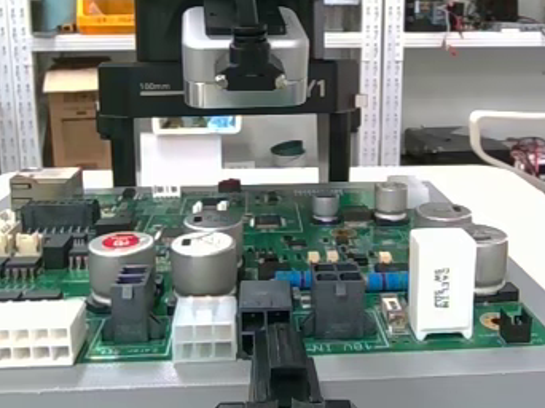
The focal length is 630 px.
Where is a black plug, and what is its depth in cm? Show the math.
Location: (250, 61)
Opposite edges: (249, 28), (253, 92)
Size in the image = √((253 - 249)² + (92 - 28)²) = 64 px
True size ≈ 1.9 cm
Distance = focal length × true size / size in the image = 630 × 1.9 / 64 = 18.7 cm
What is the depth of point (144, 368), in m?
0.14
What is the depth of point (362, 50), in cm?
235.5
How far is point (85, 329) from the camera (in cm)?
14.8
